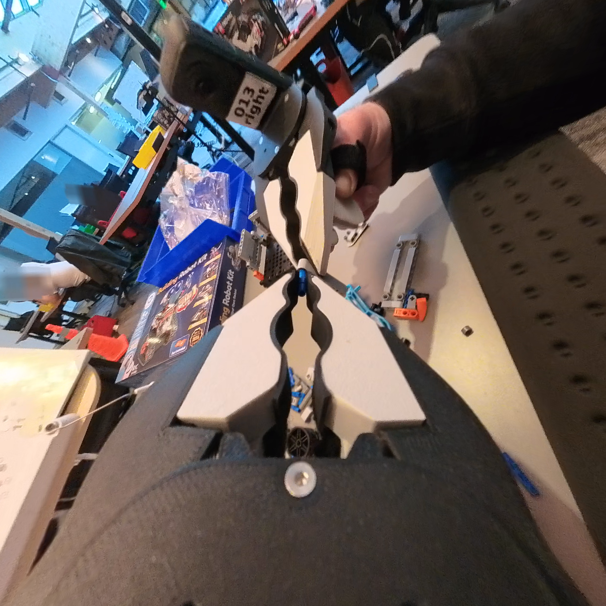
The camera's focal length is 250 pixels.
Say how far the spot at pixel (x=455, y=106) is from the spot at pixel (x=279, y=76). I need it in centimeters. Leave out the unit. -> 15.0
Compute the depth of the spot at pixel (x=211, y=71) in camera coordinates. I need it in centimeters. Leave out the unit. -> 17.2
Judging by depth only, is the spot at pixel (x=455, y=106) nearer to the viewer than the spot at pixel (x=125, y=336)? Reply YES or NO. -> YES
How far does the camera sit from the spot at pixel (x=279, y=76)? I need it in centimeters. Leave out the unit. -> 20.2
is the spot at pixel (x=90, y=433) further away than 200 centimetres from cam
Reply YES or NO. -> NO
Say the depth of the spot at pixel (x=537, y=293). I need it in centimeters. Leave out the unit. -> 18.2
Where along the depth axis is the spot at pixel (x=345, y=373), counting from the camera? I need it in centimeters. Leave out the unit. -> 7.6
